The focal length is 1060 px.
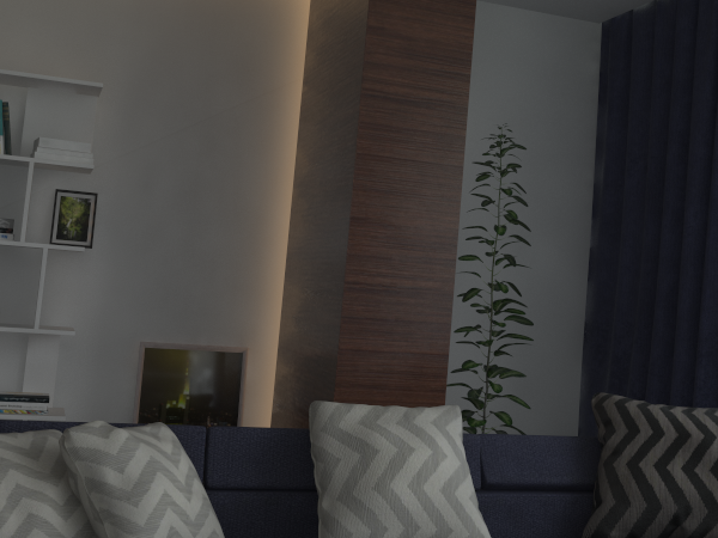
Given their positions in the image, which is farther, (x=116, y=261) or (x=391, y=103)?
(x=116, y=261)

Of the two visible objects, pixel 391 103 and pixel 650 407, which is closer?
pixel 650 407

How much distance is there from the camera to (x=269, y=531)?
2994 mm

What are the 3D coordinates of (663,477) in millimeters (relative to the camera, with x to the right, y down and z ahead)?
(905, 620, 3129)

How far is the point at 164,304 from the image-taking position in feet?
16.6

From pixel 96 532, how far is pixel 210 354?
2.56 metres

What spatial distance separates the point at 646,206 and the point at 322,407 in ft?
8.39

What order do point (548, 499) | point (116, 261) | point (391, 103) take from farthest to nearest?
point (116, 261) → point (391, 103) → point (548, 499)

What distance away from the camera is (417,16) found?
4.17 metres

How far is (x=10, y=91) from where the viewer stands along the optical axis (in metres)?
4.85

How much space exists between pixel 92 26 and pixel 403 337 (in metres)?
2.13

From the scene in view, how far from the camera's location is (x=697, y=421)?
3229mm

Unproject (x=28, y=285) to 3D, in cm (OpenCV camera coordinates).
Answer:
(-147, 7, 488)

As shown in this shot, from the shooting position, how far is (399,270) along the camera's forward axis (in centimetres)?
415

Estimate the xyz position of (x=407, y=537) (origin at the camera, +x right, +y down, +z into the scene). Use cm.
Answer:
(13, 70, 281)

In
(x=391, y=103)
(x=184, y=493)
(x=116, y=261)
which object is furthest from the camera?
(x=116, y=261)

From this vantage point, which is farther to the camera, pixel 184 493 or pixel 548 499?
pixel 548 499

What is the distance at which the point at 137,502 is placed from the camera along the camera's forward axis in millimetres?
2568

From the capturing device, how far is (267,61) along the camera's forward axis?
17.0 ft

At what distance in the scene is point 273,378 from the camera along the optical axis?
5.20 metres

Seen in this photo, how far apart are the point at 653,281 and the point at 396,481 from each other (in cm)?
252

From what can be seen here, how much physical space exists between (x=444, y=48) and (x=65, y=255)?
78.6 inches

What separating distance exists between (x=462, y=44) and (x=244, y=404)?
6.73 feet
